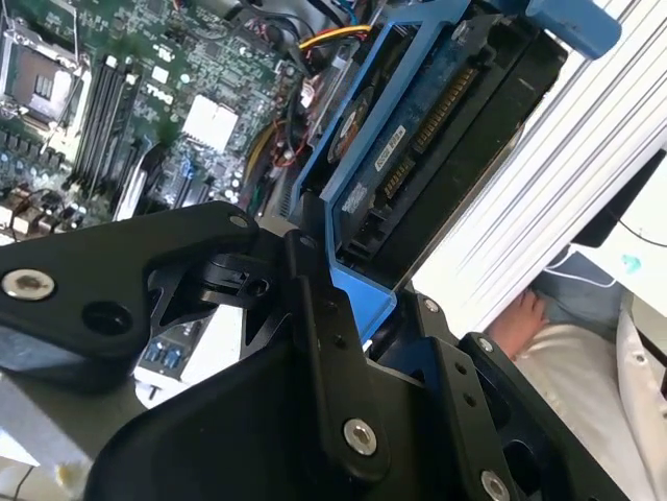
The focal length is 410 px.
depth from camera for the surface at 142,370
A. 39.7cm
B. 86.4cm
A
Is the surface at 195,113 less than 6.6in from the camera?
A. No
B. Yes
A
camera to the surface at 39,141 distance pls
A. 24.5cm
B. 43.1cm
B
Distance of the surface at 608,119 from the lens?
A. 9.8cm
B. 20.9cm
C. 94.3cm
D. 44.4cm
D
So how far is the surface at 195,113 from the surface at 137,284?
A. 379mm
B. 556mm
A
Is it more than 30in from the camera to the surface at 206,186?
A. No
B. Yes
A
